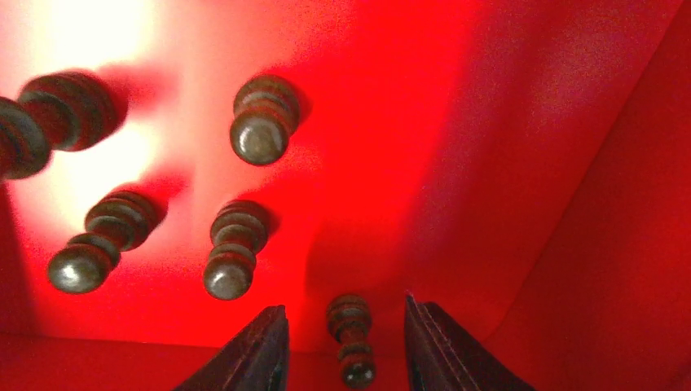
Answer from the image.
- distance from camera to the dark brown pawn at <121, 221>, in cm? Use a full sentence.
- From the lens, the dark brown pawn at <121, 221> is about 9 cm away.
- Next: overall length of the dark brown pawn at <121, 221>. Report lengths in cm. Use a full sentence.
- Measured end to end, the dark brown pawn at <121, 221> is approximately 3 cm.
